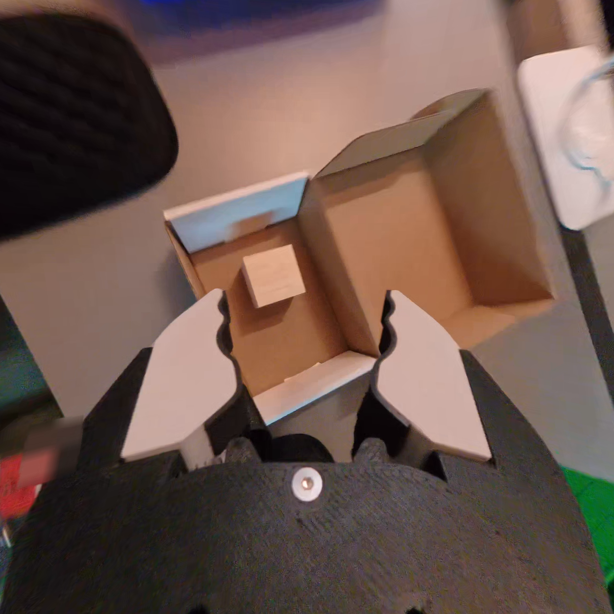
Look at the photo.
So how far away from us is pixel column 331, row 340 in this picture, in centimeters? 24.8
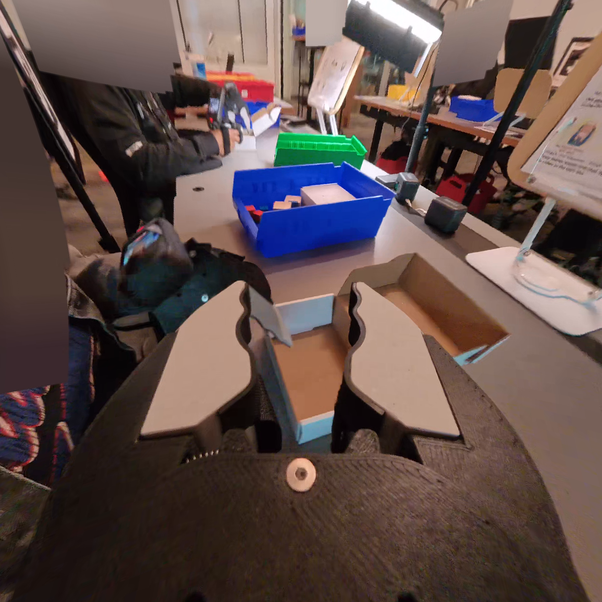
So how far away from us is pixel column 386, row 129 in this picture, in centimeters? 379.0
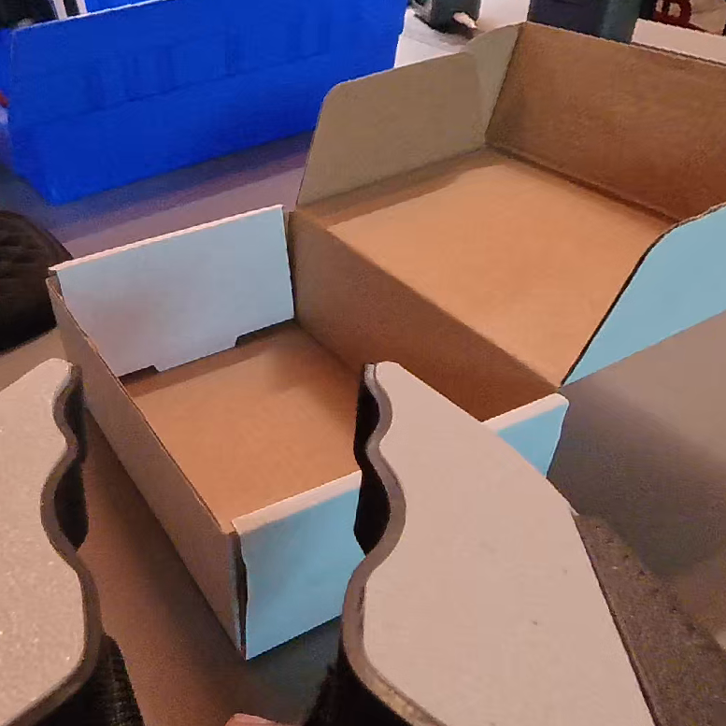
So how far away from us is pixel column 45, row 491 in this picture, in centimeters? 8.8
